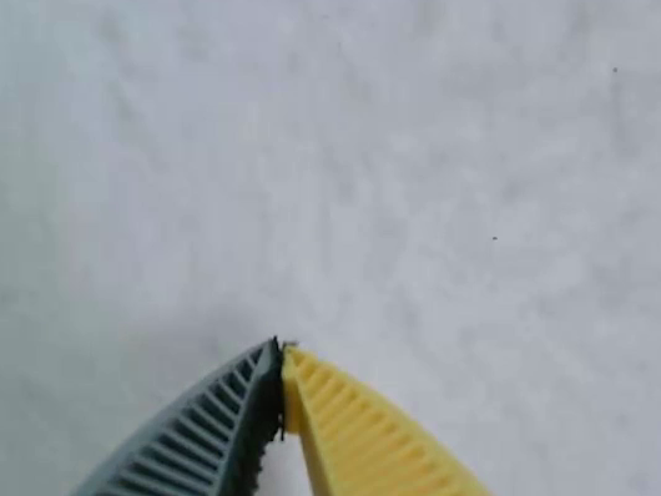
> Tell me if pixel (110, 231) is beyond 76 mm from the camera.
yes
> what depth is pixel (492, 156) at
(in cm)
14.9 cm
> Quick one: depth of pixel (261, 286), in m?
0.145 m
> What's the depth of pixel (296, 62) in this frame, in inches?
6.2 in
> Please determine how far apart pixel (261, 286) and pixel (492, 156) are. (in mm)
69 mm
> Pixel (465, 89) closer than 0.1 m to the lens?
no
